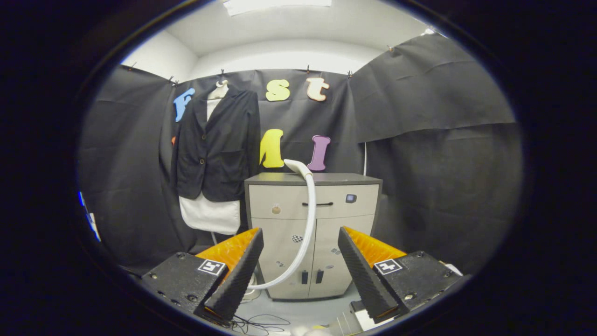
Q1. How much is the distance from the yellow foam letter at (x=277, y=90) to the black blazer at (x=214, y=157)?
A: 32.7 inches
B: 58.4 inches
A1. A

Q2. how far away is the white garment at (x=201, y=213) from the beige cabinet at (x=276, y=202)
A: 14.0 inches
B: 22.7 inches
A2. A

